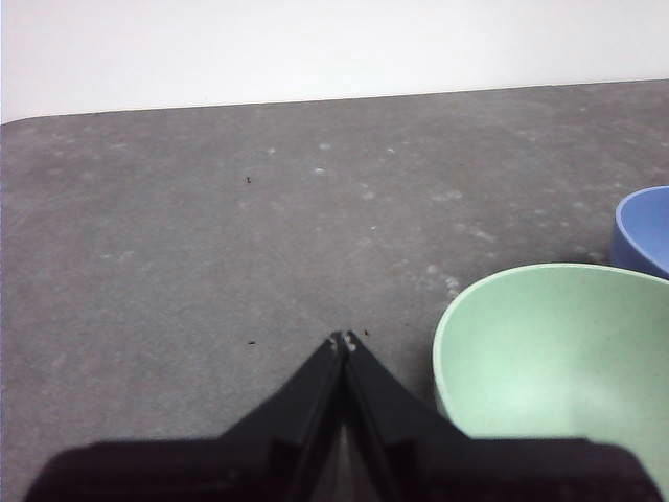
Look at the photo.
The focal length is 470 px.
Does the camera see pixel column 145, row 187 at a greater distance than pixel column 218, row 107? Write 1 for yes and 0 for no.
0
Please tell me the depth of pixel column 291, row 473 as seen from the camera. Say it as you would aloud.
Sixty-seven millimetres.
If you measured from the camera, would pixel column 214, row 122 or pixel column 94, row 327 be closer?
Pixel column 94, row 327.
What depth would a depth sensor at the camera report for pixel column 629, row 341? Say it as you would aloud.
Two hundred forty-one millimetres.
